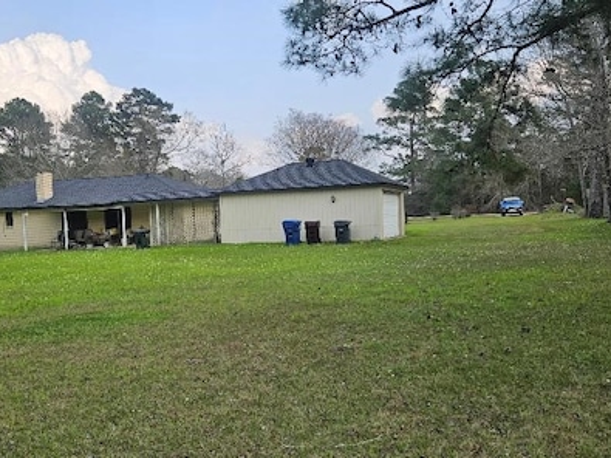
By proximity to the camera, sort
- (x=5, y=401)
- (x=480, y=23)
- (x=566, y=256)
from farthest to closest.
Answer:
(x=566, y=256)
(x=480, y=23)
(x=5, y=401)

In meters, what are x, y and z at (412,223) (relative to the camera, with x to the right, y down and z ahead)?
(6.93, -0.35, 41.12)

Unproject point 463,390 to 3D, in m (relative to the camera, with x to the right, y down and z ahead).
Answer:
(1.06, 1.10, 4.27)

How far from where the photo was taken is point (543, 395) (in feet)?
13.5

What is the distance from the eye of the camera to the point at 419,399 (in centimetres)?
410

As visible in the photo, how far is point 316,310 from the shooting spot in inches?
302

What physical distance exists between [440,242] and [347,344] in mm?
14799

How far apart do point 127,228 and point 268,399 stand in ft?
82.4

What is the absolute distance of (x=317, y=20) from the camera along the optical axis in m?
7.01

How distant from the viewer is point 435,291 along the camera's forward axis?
28.9ft

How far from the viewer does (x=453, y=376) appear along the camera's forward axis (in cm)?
460

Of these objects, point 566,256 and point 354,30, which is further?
point 566,256

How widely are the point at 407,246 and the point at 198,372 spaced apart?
1393cm

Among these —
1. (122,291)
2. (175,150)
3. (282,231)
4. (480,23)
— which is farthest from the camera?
(175,150)

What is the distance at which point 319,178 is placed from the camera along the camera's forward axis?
77.6 ft

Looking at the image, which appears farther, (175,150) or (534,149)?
(175,150)

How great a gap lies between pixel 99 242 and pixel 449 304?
21.2 metres

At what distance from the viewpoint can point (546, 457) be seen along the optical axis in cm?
319

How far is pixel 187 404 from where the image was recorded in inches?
161

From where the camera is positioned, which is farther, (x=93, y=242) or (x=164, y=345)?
(x=93, y=242)

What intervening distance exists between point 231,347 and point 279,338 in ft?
1.90

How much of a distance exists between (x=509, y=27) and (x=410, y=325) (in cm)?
354

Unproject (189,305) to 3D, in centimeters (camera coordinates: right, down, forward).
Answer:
(-162, 107, 834)
